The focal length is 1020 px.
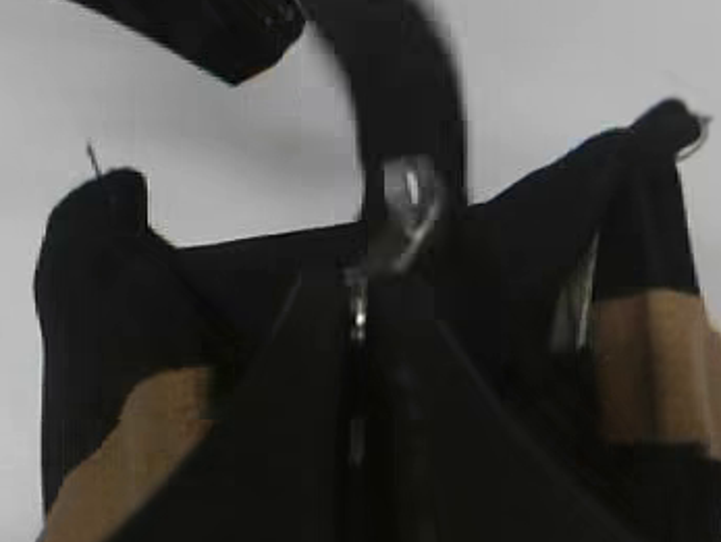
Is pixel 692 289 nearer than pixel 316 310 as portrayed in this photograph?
No

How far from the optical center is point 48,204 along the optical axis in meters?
0.349

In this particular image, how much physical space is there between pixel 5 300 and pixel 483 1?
0.668 ft

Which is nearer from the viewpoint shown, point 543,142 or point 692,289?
point 692,289

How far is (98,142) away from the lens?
0.355 m

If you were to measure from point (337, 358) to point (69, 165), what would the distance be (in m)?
0.276

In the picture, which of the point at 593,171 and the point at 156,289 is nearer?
the point at 156,289

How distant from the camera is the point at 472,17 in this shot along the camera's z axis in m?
0.382

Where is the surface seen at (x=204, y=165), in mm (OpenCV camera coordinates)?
(-55, -37, 358)

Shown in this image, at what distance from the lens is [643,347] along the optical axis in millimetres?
178

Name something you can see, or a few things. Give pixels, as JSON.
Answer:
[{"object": "zipper", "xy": [399, 219]}]

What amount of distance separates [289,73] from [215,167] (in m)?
0.045

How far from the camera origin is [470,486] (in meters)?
0.079

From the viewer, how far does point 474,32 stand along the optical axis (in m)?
0.381

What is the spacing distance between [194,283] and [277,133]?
0.201 meters

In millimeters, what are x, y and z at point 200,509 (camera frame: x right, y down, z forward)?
(-11, 17, 76)

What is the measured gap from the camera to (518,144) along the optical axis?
1.225 ft

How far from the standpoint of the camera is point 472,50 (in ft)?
1.244
